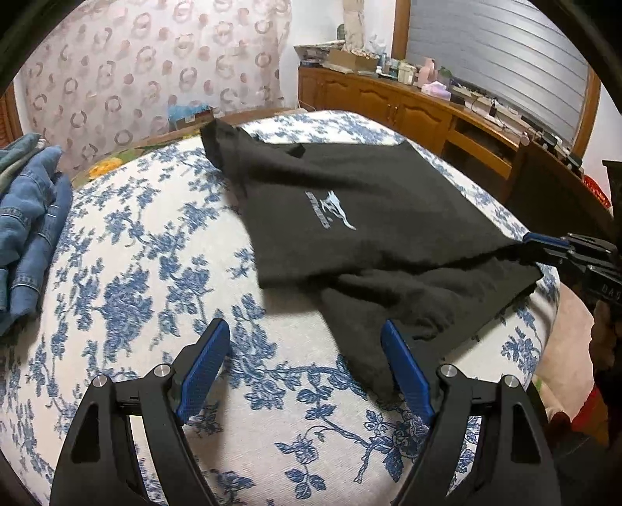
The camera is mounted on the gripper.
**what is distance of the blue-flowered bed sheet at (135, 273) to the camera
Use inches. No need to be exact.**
Somewhere near 6 inches.

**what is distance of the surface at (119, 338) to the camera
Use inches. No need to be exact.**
Somewhere near 4 inches.

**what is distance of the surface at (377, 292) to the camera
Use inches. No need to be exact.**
Somewhere near 5 inches.

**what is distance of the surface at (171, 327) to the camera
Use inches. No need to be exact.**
Somewhere near 5 inches.

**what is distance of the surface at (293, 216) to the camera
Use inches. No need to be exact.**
Somewhere near 6 inches.

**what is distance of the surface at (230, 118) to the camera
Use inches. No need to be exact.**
Somewhere near 44 inches.

